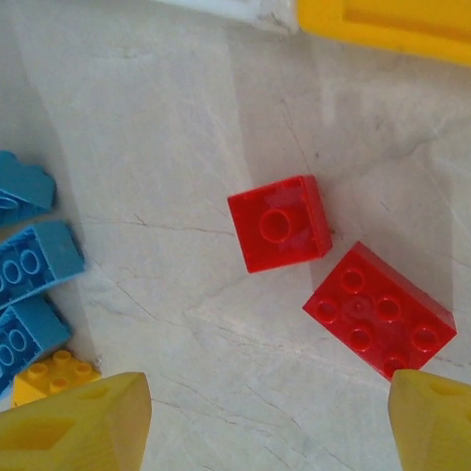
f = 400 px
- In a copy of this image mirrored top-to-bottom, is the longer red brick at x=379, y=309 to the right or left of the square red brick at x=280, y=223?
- Right.
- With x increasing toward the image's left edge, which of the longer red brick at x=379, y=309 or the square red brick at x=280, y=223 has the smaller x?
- The longer red brick.
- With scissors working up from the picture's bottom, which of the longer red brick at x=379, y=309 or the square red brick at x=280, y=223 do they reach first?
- The longer red brick.
